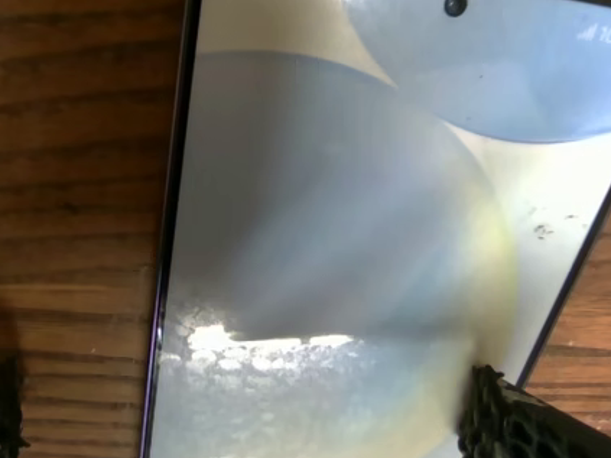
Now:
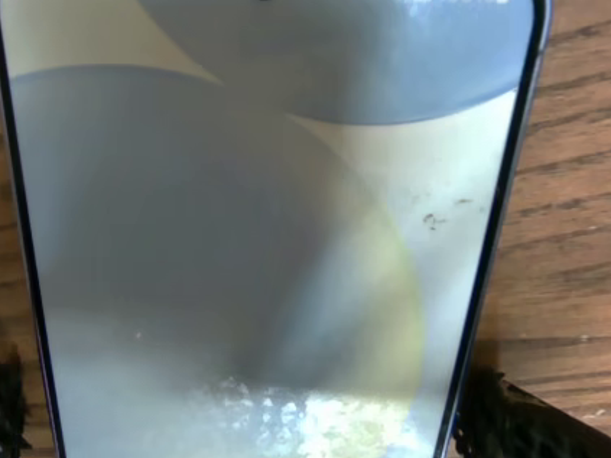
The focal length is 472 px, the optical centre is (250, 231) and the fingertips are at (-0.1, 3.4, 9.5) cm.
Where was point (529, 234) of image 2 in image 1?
[599, 255]
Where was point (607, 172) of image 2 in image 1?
out of view
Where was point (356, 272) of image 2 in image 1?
[469, 269]
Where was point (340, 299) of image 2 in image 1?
[449, 292]
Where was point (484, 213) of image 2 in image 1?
[585, 229]
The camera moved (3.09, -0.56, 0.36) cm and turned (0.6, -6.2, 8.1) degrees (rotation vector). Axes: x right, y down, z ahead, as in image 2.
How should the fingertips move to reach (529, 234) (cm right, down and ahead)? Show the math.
Same point in image 1: (599, 255)
Lens distortion: small
With the camera's turn undone = (599, 255) rotated by (-0.6, 6.2, -8.1) degrees = (685, 205)
Shift in x = 685 - 529 = 156 px
Pixels from centre = 685 - 250 = 435 px
Depth = (focal length · move right - pixels from centre · move ahead) / shift = (472 · 3.09 - 435 · 0.36) / 156 = (1458.48 - 156.6) / 156 = 1301.88 / 156 = 8.3 cm
Right of the camera = (x - centre x) · depth / focal length = (529 - 250) · 8.3 / 472 = 4.9 cm
Down from the camera = (y - centre y) · depth / focal length = (234 - 231) · 8.3 / 472 = 0.1 cm
From the fingertips = (right, down, depth) - fingertips = (4.9, 0.1, 8.3) - (-0.1, 3.4, 9.5) = (5.0, -3.3, -1.2) cm
Would closing now pinch that exact spot? no
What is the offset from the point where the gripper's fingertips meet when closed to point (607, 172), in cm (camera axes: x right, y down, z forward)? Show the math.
Same point in image 1: out of view, so can't triangulate
Depth ≈ 7.8 cm
Right of the camera = (x - centre x) · depth / focal length = (607 - 250) · 7.8 / 472 = 5.9 cm
Down from the camera = (y - centre y) · depth / focal length = (172 - 231) · 7.8 / 472 = -1.0 cm
From the fingertips = (right, down, depth) - fingertips = (5.9, -1.0, 7.8) - (-0.1, 3.4, 9.5) = (6.0, -4.4, -1.7) cm
Would closing now pinch that exact spot? no
